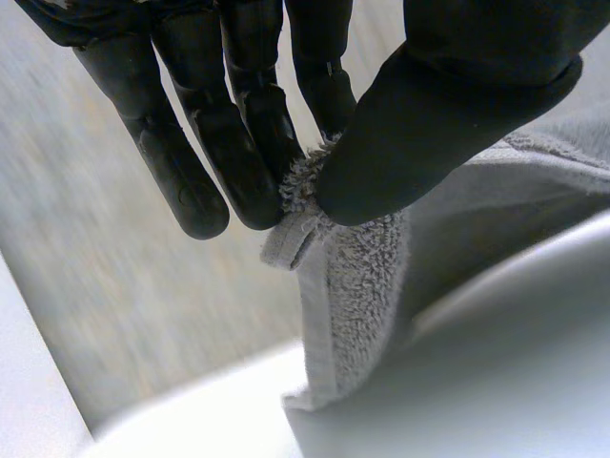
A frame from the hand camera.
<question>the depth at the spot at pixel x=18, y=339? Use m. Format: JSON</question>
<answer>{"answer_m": 0.46}</answer>
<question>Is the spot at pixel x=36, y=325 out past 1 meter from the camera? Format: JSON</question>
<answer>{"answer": false}</answer>
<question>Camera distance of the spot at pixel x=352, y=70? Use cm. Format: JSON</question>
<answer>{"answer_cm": 55}</answer>
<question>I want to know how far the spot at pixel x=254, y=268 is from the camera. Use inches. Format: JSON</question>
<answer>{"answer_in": 22}</answer>
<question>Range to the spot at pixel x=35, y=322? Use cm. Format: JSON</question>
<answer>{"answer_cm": 51}</answer>
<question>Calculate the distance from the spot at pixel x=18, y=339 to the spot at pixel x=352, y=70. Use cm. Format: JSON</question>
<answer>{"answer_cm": 57}</answer>
